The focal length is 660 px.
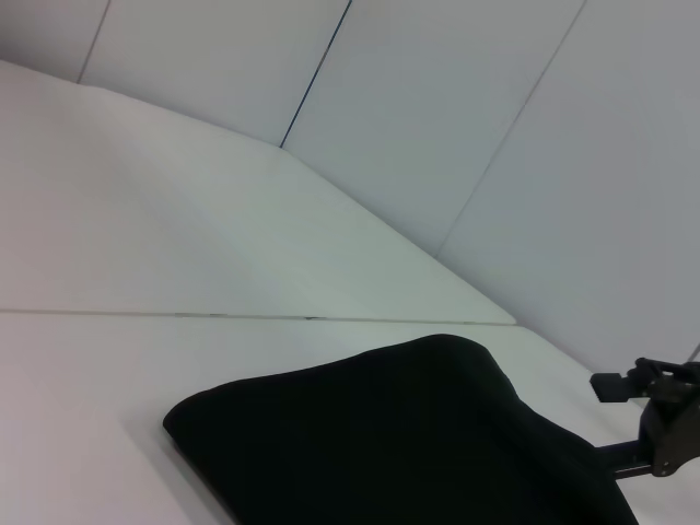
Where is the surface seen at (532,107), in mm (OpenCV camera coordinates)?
(270, -226, 953)

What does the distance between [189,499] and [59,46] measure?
765 mm

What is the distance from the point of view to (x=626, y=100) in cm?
88.0

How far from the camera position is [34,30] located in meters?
0.858

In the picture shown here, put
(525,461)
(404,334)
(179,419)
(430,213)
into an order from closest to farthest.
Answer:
(179,419), (525,461), (404,334), (430,213)

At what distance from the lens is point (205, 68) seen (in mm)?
1029

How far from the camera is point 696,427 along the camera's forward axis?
482 mm

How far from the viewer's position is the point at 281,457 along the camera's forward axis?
369 millimetres

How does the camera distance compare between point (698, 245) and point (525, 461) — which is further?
point (698, 245)

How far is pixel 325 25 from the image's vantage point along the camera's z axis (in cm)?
111.1

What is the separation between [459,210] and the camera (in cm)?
101.9

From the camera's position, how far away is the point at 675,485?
25.55 inches

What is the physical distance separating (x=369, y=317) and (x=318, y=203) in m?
0.351

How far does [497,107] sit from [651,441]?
604 millimetres

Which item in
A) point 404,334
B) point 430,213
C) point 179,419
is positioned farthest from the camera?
point 430,213

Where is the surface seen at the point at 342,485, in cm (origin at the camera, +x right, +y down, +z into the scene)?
(0.0, 12.2, 37.4)

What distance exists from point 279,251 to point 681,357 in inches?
20.61

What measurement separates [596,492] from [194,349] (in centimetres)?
29.5

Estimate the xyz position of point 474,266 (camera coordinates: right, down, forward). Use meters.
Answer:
(0.199, 0.000, 1.005)

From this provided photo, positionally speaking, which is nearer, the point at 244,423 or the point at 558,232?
the point at 244,423

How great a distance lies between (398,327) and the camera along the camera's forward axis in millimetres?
670

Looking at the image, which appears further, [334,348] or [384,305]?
[384,305]

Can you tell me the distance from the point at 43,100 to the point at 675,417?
0.702 meters
